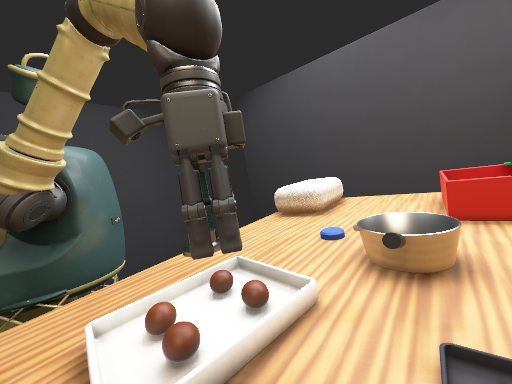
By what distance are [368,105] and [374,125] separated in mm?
155

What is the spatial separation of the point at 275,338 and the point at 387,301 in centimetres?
17.0

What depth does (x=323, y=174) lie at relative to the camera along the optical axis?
190.1 centimetres

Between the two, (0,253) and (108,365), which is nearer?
(108,365)

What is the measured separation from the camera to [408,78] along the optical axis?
4.748ft

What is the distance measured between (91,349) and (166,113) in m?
0.288

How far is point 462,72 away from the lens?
129.2 cm

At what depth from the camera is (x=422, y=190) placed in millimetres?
1498

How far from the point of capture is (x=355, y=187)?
1758 millimetres

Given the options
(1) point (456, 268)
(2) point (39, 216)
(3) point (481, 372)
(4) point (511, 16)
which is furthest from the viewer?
(4) point (511, 16)

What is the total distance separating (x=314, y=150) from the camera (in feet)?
6.284

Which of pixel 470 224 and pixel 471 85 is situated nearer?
pixel 470 224

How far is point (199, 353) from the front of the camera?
0.854 feet

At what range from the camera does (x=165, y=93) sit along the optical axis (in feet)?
0.729

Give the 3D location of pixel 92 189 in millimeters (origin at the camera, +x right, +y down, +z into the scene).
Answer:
(-556, -9, 740)

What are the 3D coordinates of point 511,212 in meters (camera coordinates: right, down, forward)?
(0.611, 0.049, 0.521)

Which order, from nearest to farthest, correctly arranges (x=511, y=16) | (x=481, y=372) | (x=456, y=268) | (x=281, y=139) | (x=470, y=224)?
(x=481, y=372) < (x=456, y=268) < (x=470, y=224) < (x=511, y=16) < (x=281, y=139)

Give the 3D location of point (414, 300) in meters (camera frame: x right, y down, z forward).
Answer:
(0.221, 0.151, 0.304)

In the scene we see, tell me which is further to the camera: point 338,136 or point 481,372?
point 338,136

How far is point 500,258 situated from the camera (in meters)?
0.373

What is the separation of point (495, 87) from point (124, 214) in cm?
284.4

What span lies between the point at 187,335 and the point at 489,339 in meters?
0.323

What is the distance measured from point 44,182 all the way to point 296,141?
69.43 inches
